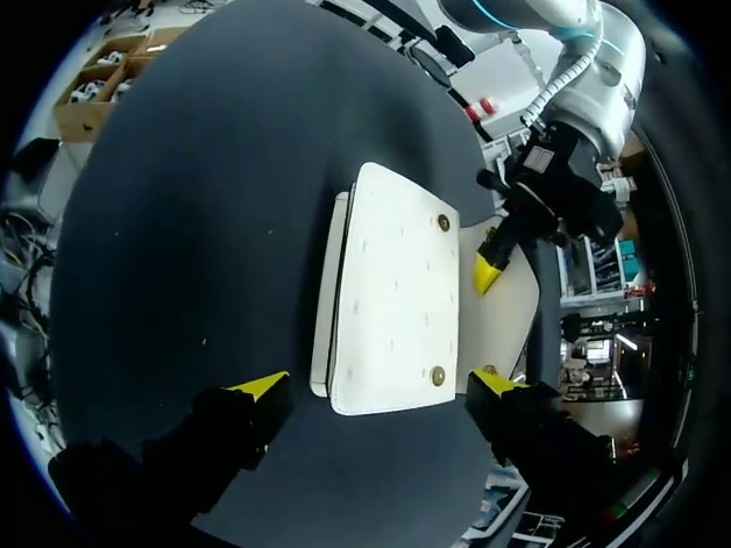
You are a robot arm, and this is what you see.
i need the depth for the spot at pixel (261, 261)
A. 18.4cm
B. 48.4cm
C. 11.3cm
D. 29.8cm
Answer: A.
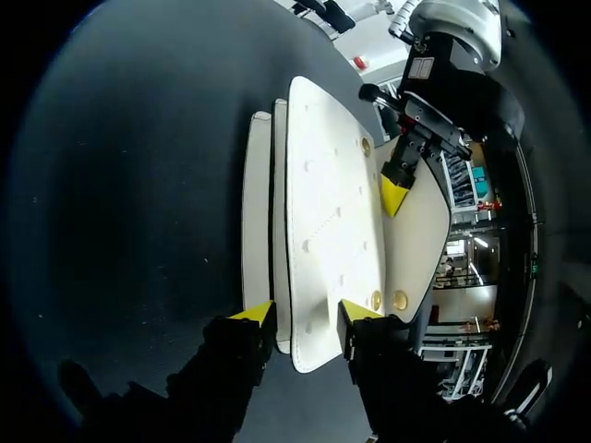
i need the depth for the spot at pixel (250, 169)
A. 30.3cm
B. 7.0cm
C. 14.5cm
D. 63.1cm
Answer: C.
